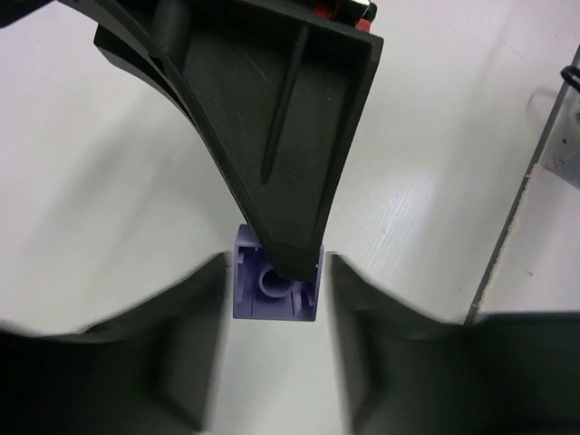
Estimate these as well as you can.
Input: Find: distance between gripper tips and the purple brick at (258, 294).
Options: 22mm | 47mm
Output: 22mm
